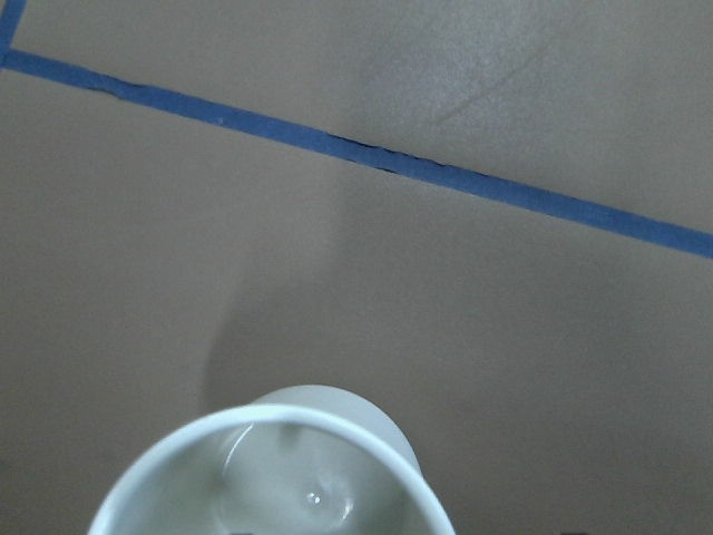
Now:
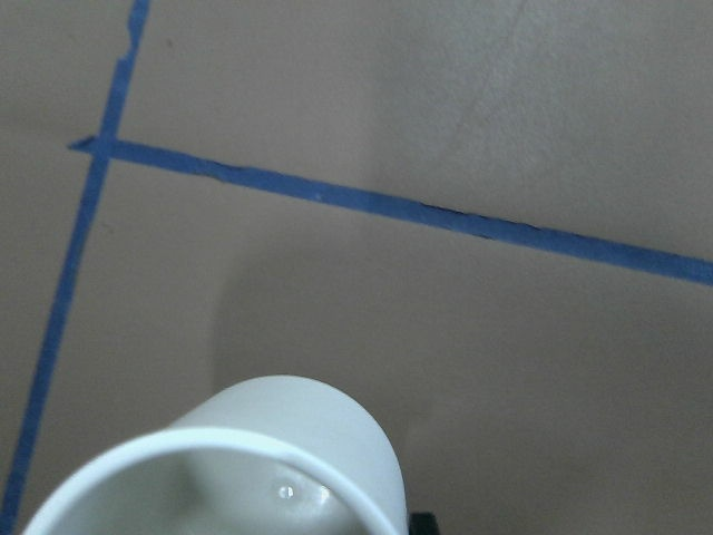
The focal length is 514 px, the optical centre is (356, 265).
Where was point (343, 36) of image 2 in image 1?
[295, 19]
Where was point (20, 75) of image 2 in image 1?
out of view
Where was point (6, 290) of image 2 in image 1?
out of view
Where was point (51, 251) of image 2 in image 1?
out of view
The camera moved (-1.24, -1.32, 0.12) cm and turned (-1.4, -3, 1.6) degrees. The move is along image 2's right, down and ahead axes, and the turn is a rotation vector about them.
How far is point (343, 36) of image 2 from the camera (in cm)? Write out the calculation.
Match in image 1: (295, 19)
Lens distortion: small
Without the rotation = (295, 19) rotated by (1.4, 3, -1.6) degrees = (315, 6)
Disparity in y = 6 - 36 = -30 px
Pixels from centre = 6 - 265 = -259 px
Depth = (focal length × move down - pixels from centre × move ahead) / disparity = (514 × (-1.32) - (-259) × 0.12) / (-30) = (-678.48 - (-31.08)) / (-30) = -647.4 / (-30) = 21.6 cm
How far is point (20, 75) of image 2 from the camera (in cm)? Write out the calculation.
Match in image 1: out of view, so can't triangulate
Estimated depth ≈ 23.6 cm
